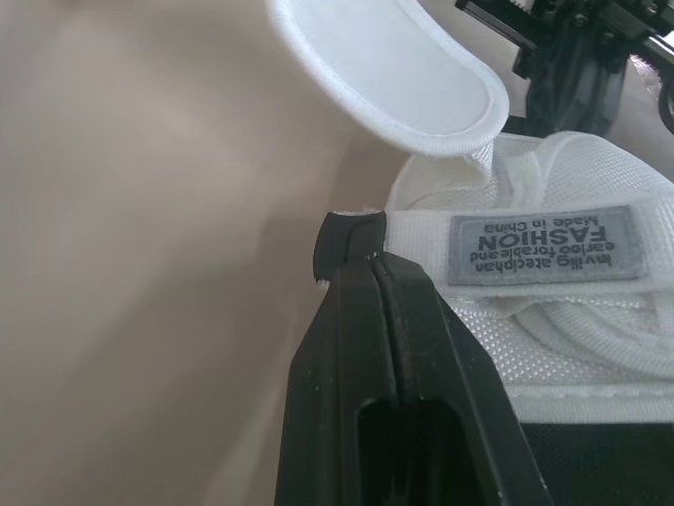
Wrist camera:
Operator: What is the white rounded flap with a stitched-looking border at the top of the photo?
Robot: It looks like a padded fabric flap or tab, seemingly part of the white mesh item.
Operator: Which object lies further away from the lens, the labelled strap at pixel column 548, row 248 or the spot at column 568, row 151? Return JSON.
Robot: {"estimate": "spot at column 568, row 151"}
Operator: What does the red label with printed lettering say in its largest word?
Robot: The label is grey, not red, and its largest word is FASHION.
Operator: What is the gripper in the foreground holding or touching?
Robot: The end of a white fabric strap
